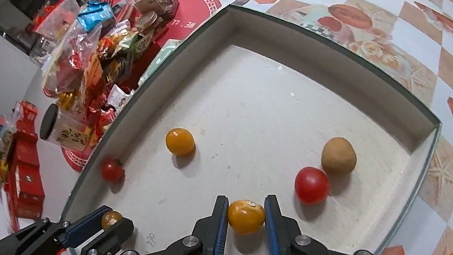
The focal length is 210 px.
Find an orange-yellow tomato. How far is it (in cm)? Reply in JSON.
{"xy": [245, 216], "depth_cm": 10.7}
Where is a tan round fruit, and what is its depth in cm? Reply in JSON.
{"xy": [338, 155], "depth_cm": 11.4}
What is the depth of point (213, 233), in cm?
8.1
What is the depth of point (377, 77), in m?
0.118
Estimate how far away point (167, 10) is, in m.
0.507
